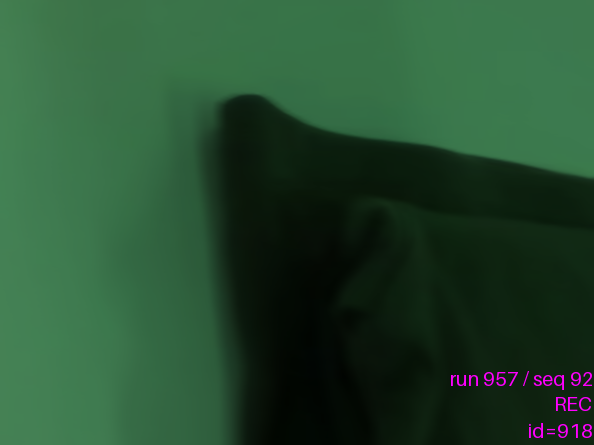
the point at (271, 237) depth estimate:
21.8 centimetres.
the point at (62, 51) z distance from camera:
20.7 centimetres.
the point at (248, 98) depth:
22.6 centimetres.
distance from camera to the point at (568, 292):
26.5 centimetres.
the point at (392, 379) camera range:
20.9 centimetres.
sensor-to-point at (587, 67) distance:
33.1 centimetres.
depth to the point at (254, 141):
22.3 centimetres.
